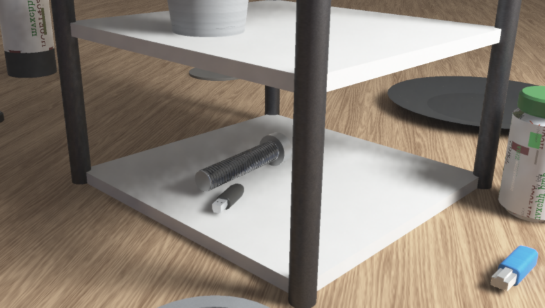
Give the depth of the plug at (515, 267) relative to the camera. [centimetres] 40.4cm.
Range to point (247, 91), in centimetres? 88.2cm.
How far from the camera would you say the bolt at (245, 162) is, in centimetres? 53.2cm.
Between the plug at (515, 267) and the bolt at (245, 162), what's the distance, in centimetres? 24.0cm.
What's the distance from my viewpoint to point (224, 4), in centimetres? 44.3cm.
